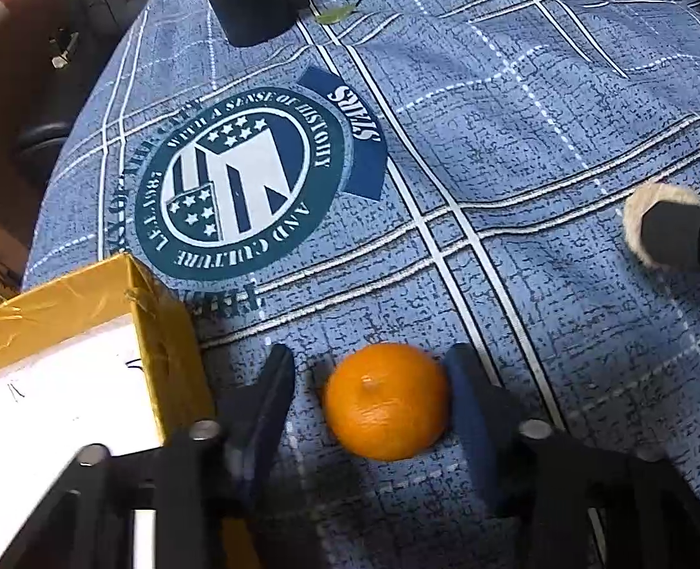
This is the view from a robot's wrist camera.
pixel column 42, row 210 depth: 20.8 centimetres
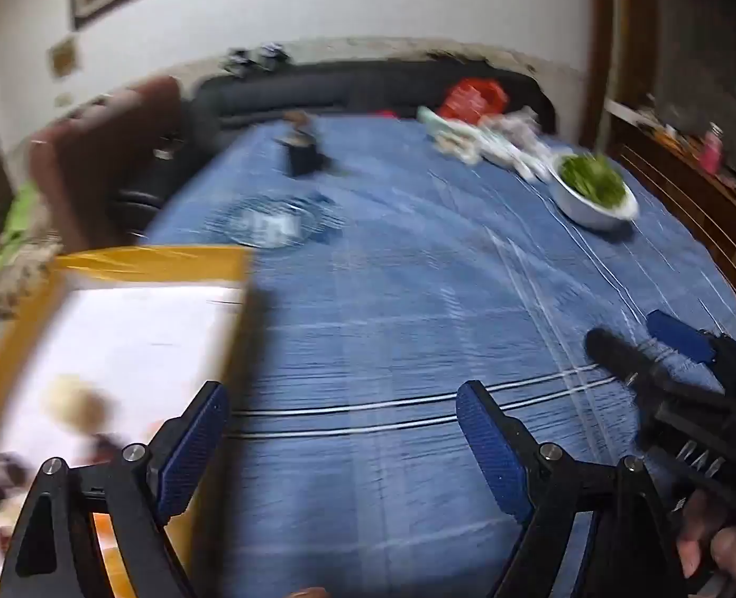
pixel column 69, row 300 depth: 22.4 centimetres
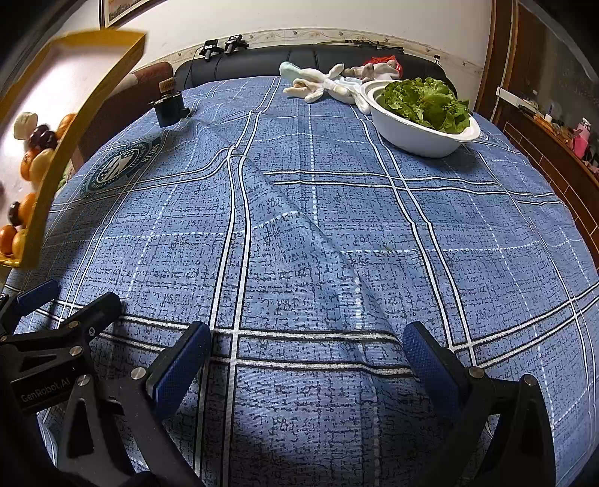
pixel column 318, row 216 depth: 16.2 centimetres
